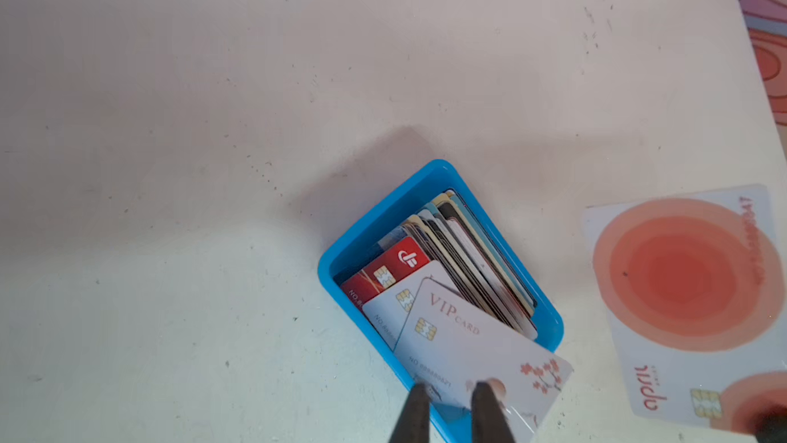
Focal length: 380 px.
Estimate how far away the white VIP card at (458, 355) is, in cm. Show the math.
Real size ≈ 8.1 cm
Endpoints: (404, 322), (549, 410)
Size in pixels = √((549 - 404)² + (410 - 322)²) = 170 px
Distance = focal length · real size / size in pixels = 380 · 8.1 / 170 = 18.1 cm
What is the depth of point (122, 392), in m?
0.175
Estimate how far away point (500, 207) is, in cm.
28.5
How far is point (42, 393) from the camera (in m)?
0.164
